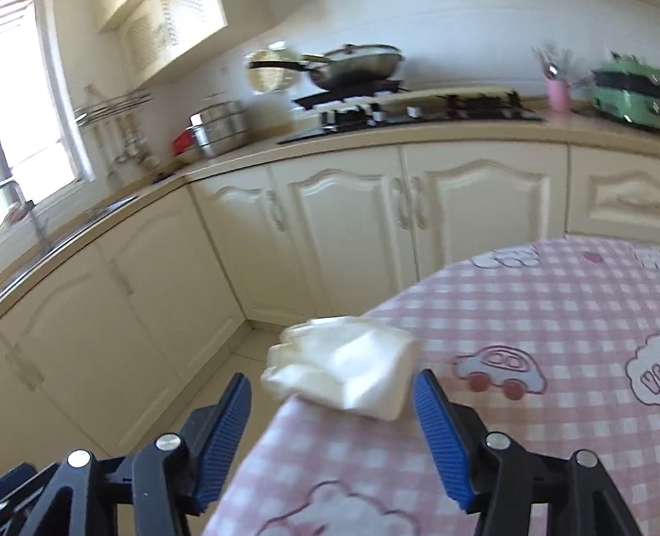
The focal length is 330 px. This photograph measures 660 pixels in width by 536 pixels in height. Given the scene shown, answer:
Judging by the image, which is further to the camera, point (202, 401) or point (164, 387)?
point (202, 401)

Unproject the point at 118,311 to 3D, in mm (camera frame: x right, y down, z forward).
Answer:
(-694, 130, 897)

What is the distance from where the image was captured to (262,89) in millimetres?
1366

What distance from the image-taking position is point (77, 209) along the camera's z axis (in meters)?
1.17

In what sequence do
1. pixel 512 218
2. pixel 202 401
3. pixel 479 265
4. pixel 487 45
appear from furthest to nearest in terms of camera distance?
pixel 202 401 > pixel 487 45 > pixel 512 218 > pixel 479 265

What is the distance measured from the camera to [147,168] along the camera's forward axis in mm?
1476

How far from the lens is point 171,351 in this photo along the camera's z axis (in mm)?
1090

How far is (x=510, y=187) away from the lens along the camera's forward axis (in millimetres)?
648

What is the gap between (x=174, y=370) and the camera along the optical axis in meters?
1.10

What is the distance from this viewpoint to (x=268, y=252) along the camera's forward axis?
1139 millimetres

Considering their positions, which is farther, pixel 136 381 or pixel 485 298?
pixel 136 381

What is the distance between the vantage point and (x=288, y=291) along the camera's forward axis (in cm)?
120.6

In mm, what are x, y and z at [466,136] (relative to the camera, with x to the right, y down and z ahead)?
(300, -297, 636)

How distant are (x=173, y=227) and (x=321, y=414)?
107.7 centimetres

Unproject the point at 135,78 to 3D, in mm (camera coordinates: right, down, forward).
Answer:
(-1022, -1036, 1277)

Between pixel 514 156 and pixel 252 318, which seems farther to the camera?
pixel 252 318

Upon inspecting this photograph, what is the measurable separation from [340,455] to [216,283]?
1213 millimetres

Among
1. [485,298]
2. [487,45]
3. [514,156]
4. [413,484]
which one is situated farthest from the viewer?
[487,45]

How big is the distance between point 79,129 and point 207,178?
0.86 m

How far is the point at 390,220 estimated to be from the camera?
0.85 m

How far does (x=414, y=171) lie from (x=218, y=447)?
763mm

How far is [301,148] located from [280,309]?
67.6 cm

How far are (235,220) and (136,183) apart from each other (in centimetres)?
78.0
